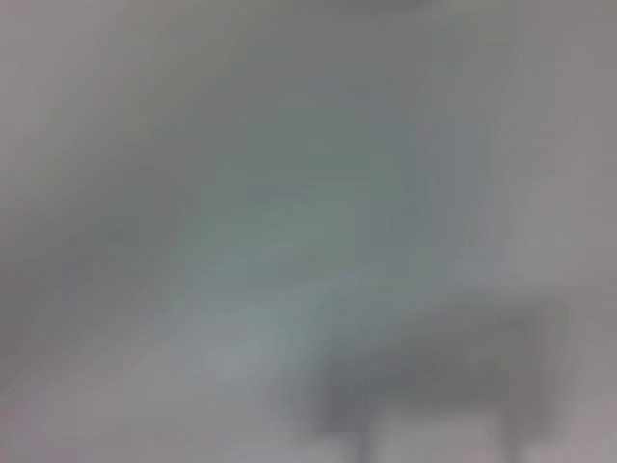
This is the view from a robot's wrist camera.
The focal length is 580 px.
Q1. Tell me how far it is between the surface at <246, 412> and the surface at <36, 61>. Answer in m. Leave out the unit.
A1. 0.171

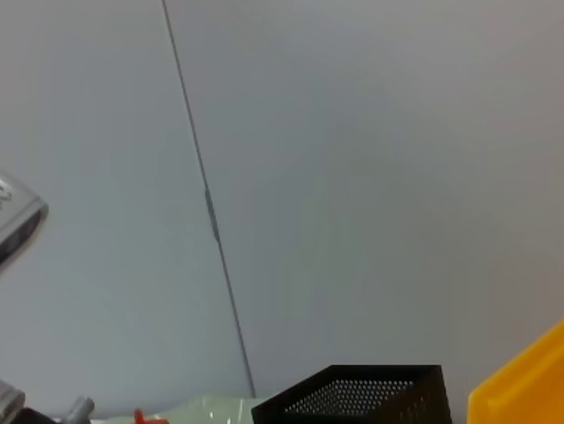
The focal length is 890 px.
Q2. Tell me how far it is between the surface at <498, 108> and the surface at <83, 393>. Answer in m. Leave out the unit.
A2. 0.561

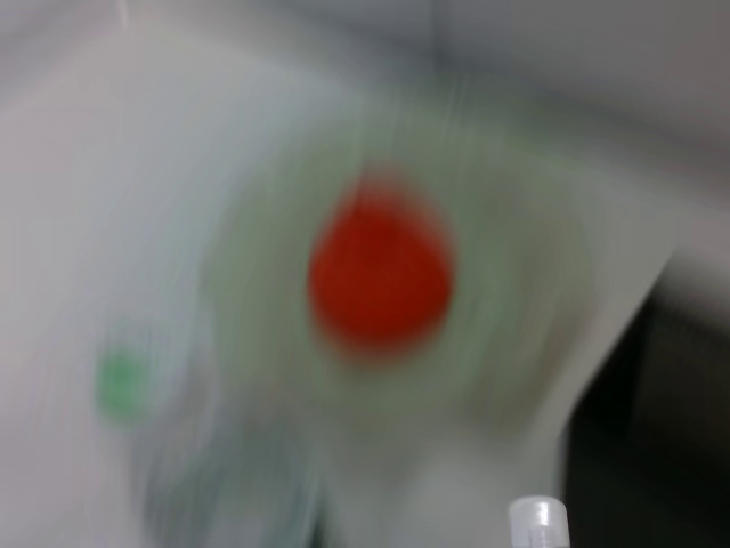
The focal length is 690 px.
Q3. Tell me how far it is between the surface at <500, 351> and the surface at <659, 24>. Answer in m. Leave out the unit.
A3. 0.233

